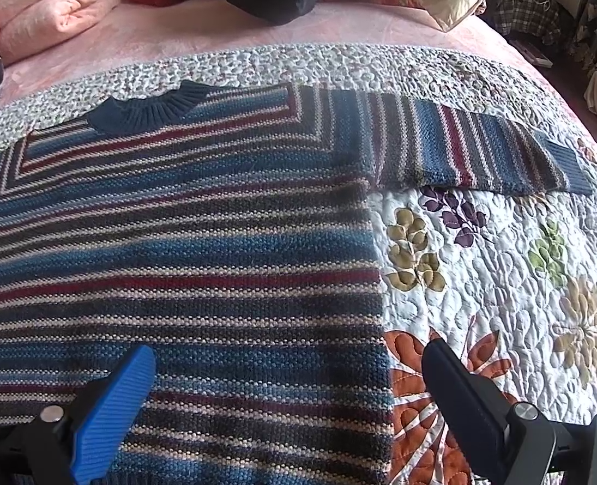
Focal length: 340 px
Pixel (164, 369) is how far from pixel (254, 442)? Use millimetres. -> 92
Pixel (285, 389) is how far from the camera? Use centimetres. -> 23.5
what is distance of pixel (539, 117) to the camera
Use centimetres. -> 41.4
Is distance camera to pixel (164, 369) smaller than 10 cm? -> nope
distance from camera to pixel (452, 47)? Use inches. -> 20.6
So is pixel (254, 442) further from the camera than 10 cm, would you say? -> yep
